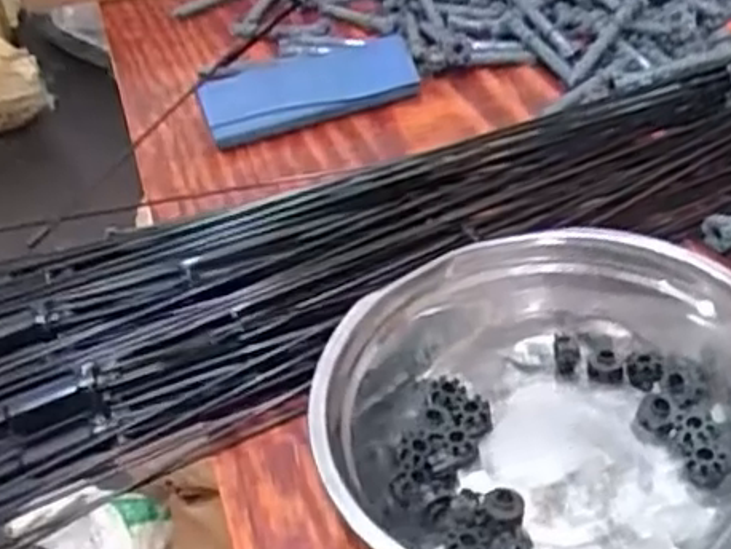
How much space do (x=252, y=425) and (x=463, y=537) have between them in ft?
0.443

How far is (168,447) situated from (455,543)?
16.5cm

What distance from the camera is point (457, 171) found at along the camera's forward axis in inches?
23.41

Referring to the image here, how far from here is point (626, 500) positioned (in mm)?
442

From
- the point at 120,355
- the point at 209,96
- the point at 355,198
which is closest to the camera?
the point at 120,355

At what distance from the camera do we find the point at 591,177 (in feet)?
1.965

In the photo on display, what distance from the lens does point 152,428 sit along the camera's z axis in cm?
50.4

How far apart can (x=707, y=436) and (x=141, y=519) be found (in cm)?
97.2

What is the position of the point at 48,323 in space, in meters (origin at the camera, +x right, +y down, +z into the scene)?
(-0.176, 0.027, 0.540)

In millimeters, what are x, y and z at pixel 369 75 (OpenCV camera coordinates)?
(3, -154, 742)

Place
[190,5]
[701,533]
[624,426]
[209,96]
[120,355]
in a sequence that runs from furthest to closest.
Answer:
[190,5] > [209,96] > [120,355] > [624,426] > [701,533]

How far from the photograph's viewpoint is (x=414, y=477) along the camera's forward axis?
45.3cm

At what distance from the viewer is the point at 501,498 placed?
426 millimetres

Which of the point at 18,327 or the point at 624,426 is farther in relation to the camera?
the point at 18,327

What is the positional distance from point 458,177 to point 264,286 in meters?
0.140

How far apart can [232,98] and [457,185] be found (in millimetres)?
226

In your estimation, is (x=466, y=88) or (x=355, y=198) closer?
(x=355, y=198)

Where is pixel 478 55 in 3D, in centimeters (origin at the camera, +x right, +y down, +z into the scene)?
(9.0, -17.6, 76.2)

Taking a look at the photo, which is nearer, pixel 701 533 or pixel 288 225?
pixel 701 533

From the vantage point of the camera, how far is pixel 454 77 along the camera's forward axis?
747 mm

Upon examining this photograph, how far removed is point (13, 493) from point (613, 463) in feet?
0.999

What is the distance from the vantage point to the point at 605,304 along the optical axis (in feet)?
1.652

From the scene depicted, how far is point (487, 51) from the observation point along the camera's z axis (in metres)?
0.772
